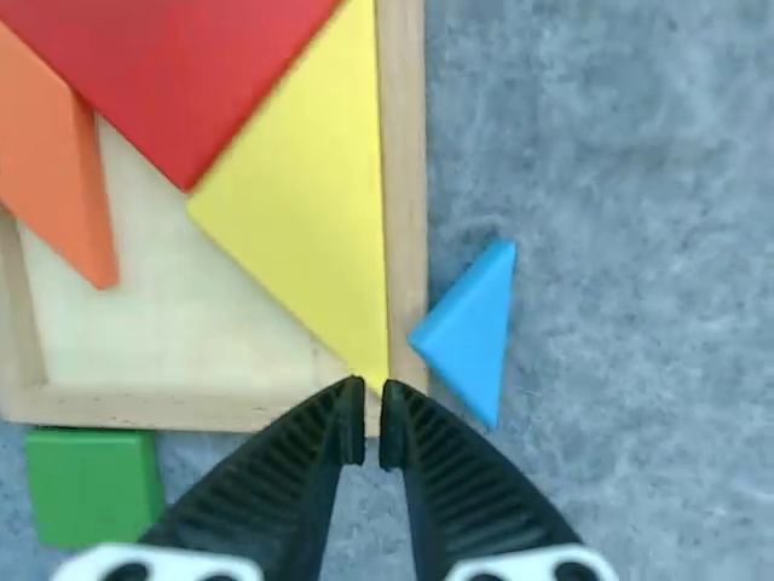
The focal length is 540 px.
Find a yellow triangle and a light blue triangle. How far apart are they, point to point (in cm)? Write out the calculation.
Yellow triangle: pixel (288, 200), depth ≈ 12.9 cm
Light blue triangle: pixel (461, 339), depth ≈ 12.6 cm
Difference in the image plane ≈ 5.2 cm
Depth difference = 12.9 − 12.6 = 0.3 cm
Distance = √(difference in the image plane² + depth difference²) = √(5.2² + 0.3²) = 5.2 cm
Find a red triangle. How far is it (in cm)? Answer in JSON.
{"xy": [175, 72], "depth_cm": 12.5}
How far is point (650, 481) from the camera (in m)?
0.14
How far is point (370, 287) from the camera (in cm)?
13.2
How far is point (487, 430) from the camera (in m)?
0.15
